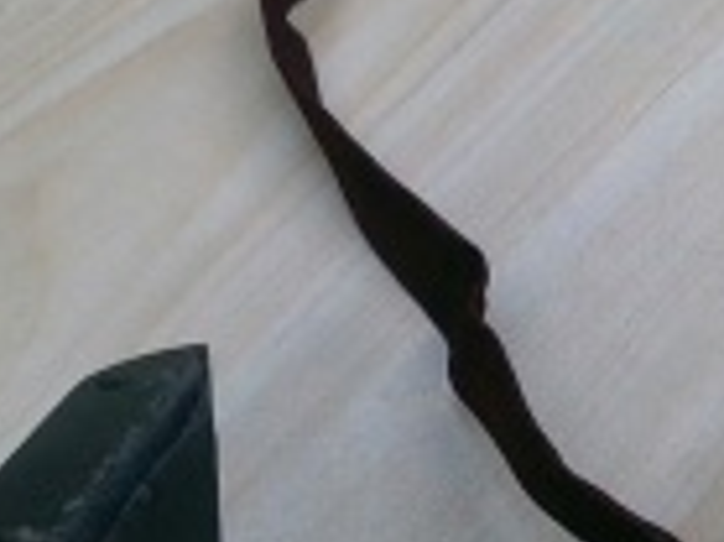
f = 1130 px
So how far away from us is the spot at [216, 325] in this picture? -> 16.4 cm
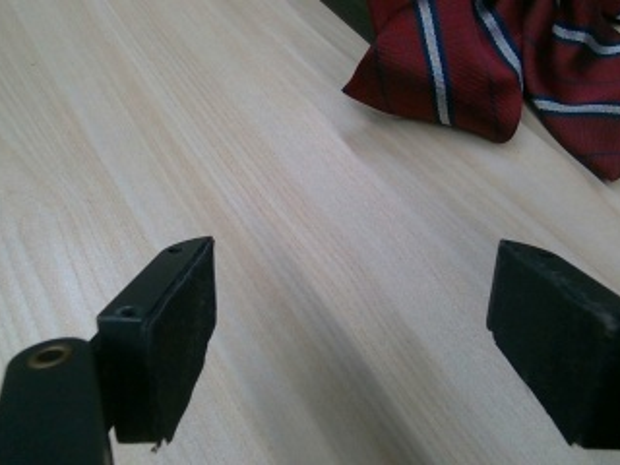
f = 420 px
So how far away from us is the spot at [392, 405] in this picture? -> 13.1 cm
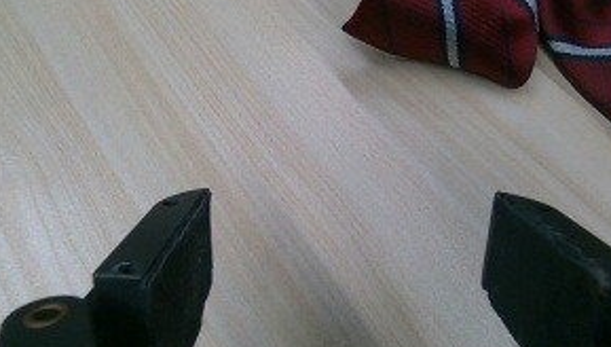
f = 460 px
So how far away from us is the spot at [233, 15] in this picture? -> 18.0 cm
